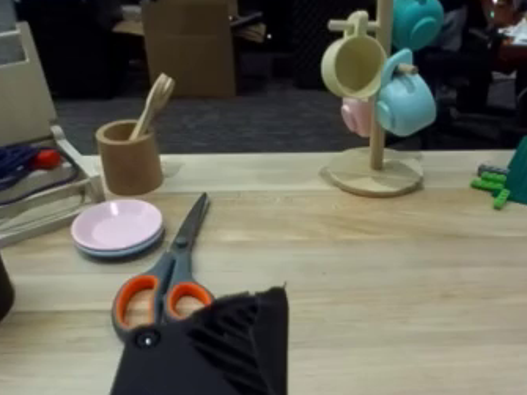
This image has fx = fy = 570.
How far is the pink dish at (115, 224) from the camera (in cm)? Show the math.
Physical size ≈ 7.8 cm
Edge pixels: (71, 228), (160, 222)
Apparent size = √((160 − 71)² + (228 − 222)²) = 89 px
Distance from the camera = focal length × physical size ÷ apparent size = 570 × 7.8 ÷ 89 = 50.0 cm
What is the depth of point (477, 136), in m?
2.652
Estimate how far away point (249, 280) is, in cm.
47.3
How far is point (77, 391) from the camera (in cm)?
38.0
